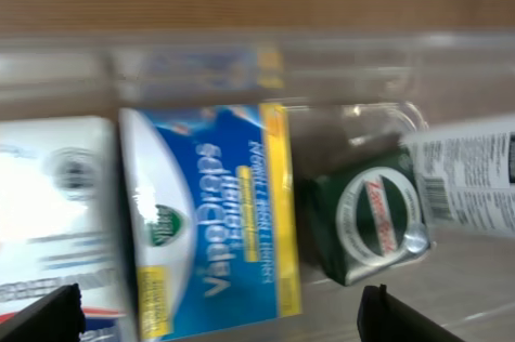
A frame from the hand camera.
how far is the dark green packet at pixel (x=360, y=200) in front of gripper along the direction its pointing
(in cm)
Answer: The dark green packet at pixel (x=360, y=200): 9.6 centimeters.
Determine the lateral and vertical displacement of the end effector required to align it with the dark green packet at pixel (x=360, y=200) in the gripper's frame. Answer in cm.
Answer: It's 7.5 centimeters to the right and 2.2 centimeters down in the gripper's frame.
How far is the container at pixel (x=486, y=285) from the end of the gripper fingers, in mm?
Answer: Something like 257 millimeters.
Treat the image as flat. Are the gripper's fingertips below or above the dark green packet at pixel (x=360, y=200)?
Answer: The gripper's fingertips appear below the dark green packet at pixel (x=360, y=200) in the image.
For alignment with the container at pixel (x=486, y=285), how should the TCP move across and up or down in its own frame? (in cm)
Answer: In gripper coordinates, pointing the fingers straight at the container at pixel (x=486, y=285) calls for a shift of 19.5 centimeters to the right and 11.1 centimeters down.
